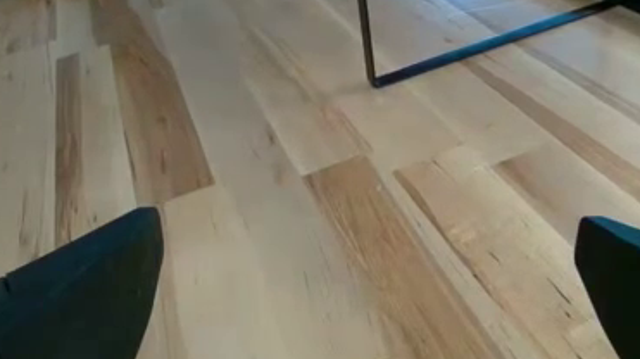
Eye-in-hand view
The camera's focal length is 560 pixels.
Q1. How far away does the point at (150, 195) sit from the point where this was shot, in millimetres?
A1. 315 mm

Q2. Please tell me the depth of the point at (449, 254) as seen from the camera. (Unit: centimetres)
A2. 25.3 cm

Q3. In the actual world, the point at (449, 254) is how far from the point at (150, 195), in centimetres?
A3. 16.6 cm

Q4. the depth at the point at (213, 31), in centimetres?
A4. 46.6 cm

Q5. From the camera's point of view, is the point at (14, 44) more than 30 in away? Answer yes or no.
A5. No

